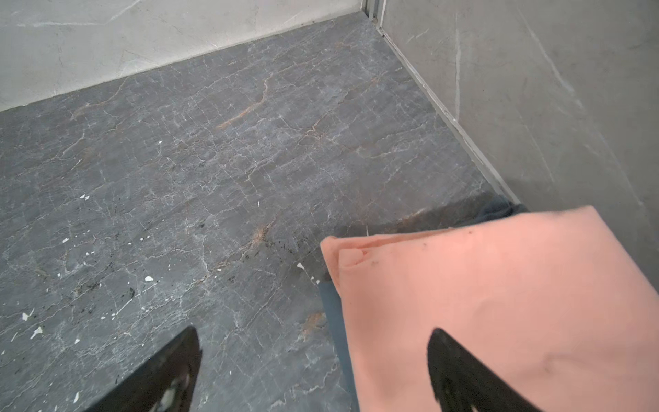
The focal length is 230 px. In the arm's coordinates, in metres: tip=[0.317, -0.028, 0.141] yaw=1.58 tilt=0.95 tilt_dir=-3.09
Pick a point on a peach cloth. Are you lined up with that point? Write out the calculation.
Peach cloth: pixel (532, 285)
Where the gripper would land if lowered vertically: (322, 335)
Offset right in the image ≈ 0.158 m
Offset up in the image ≈ 0.030 m
Image right, in the arm's axes = (cos(yaw), sin(yaw)) = (cos(1.58), sin(1.58)) = (-0.009, 1.000)
Image up, in the arm's axes = (-sin(yaw), cos(yaw)) = (-1.000, -0.009)
Move = offset right · image right + offset up · image up = 0.158 · (-0.009, 1.000) + 0.030 · (-1.000, -0.009) = (-0.031, 0.158) m
New position = tip + move = (0.317, -0.028) + (-0.031, 0.158) = (0.286, 0.130) m
Length of the move = √((-0.031)² + 0.158²) = 0.161 m
Lined up (within 0.02 m)? 0.161 ≥ 0.02, so no
